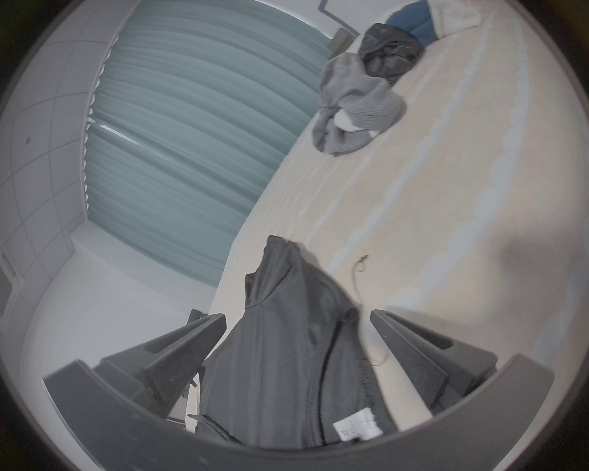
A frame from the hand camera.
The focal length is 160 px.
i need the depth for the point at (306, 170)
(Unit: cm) 40.4
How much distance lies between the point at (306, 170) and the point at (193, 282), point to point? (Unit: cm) 246.6
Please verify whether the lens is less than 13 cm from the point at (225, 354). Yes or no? no
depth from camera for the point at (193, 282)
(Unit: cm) 209.5
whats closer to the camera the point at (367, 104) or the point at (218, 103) point at (367, 104)
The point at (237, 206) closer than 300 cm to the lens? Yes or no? yes
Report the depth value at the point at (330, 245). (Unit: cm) 18.3
